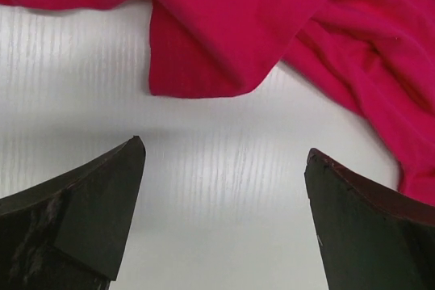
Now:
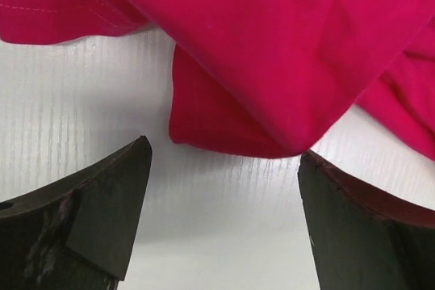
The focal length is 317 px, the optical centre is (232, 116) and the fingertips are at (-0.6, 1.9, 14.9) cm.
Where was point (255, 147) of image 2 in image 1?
[218, 88]
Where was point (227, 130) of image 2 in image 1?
[195, 78]
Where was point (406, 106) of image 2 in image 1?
[326, 65]
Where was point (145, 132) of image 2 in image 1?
[128, 88]
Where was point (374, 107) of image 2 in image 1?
[302, 65]
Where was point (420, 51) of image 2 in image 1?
[329, 21]
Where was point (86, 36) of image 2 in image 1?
[81, 9]
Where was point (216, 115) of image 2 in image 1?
[186, 67]
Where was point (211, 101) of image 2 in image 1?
[182, 57]
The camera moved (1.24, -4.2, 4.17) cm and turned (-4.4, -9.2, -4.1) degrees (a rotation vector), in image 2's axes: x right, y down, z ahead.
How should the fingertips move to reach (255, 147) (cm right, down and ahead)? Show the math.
Match in image 1: (218, 88)
Lens distortion: small
With the camera's turn undone = (218, 88) rotated by (4.4, 9.2, 4.1) degrees = (272, 64)
Parallax in y = 64 - 147 = -83 px
Pixels from centre = 64 - 116 = -52 px
Depth = (focal length · move down - pixels from centre · move ahead) / parallax = (317 · (-4.2) - (-52) · 4.17) / (-83) = (-1331.4 - (-216.84)) / (-83) = -1114.56 / (-83) = 13.4 cm
Right of the camera = (x - centre x) · depth / focal length = (255 - 232) · 13.4 / 317 = 1.0 cm
Down from the camera = (y - centre y) · depth / focal length = (147 - 116) · 13.4 / 317 = 1.3 cm
From the fingertips = (right, down, depth) - fingertips = (1.0, 1.3, 13.4) - (-0.6, 1.9, 14.9) = (1.6, -0.6, -1.5) cm
Between the fingers? maybe
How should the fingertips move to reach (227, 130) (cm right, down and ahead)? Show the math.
Match in image 1: (195, 78)
Lens distortion: small
With the camera's turn undone = (195, 78) rotated by (4.4, 9.2, 4.1) degrees = (250, 53)
Parallax in y = 53 - 130 = -77 px
Pixels from centre = 53 - 116 = -63 px
Depth = (focal length · move down - pixels from centre · move ahead) / parallax = (317 · (-4.2) - (-63) · 4.17) / (-77) = (-1331.4 - (-262.71)) / (-77) = -1068.69 / (-77) = 13.9 cm
Right of the camera = (x - centre x) · depth / focal length = (227 - 232) · 13.9 / 317 = -0.2 cm
Down from the camera = (y - centre y) · depth / focal length = (130 - 116) · 13.9 / 317 = 0.6 cm
From the fingertips = (right, down, depth) - fingertips = (-0.2, 0.6, 13.9) - (-0.6, 1.9, 14.9) = (0.4, -1.3, -1.0) cm
Between the fingers? maybe
